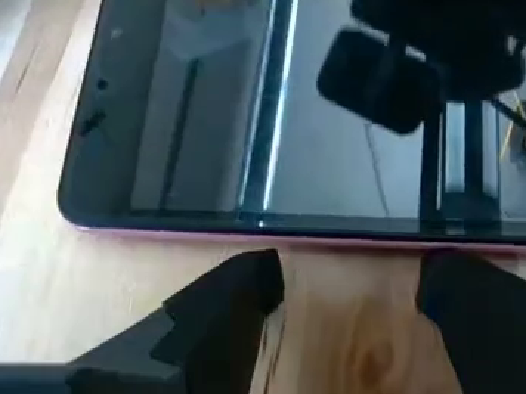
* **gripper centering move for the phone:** right: 13 mm and up: 34 mm
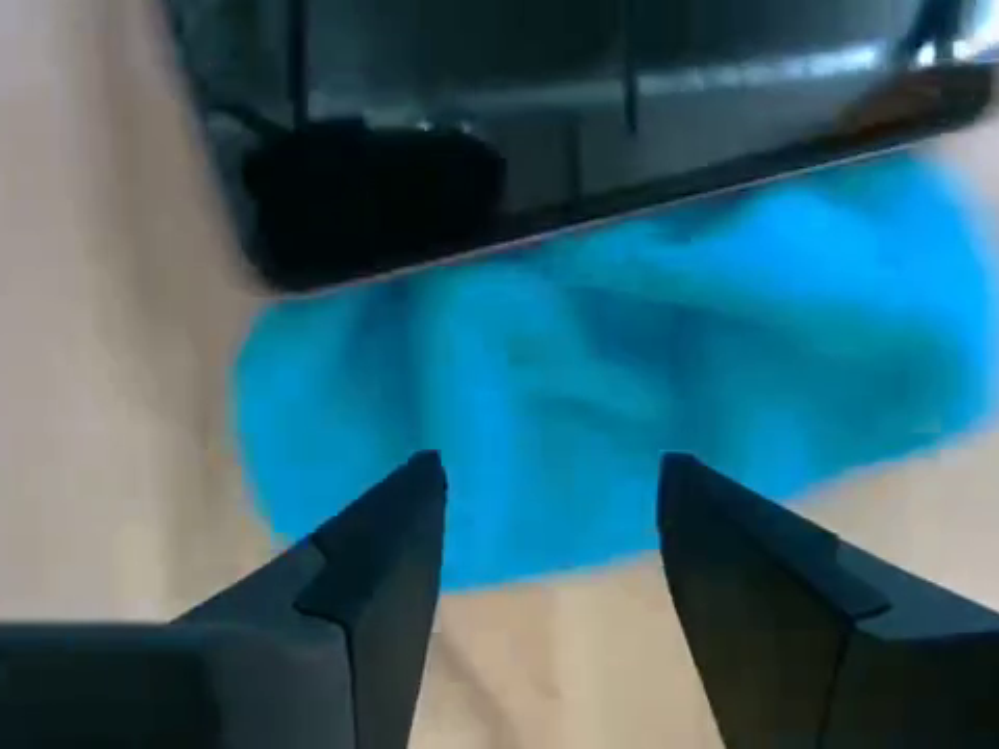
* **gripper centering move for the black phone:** left: 25 mm and up: 54 mm
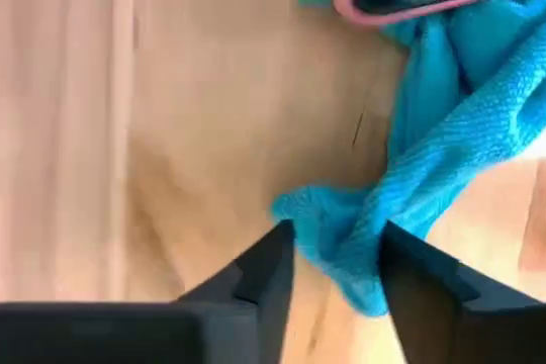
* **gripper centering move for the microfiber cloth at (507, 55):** right: 56 mm and up: 57 mm
